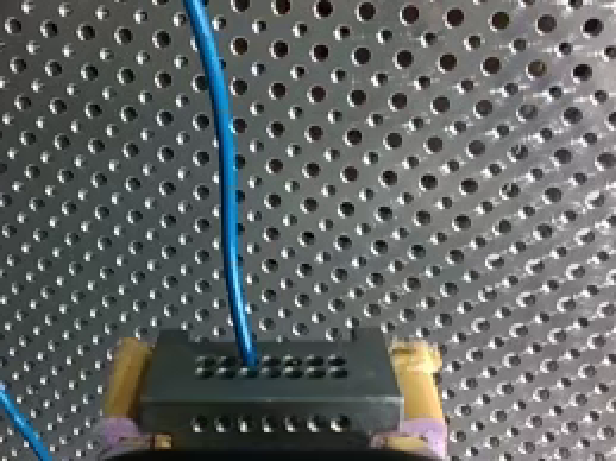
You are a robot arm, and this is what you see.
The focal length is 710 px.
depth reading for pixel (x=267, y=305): 16.5 inches.
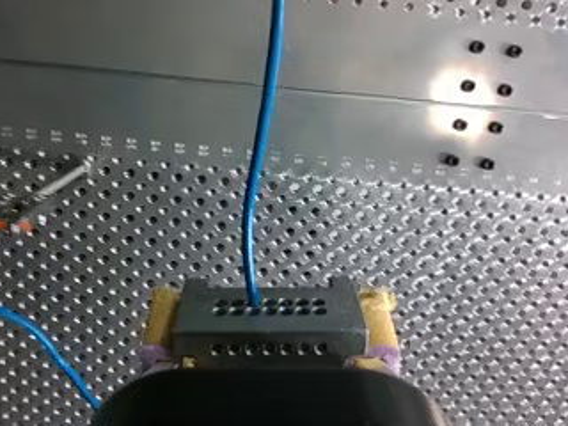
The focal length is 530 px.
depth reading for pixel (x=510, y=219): 18.6 inches.
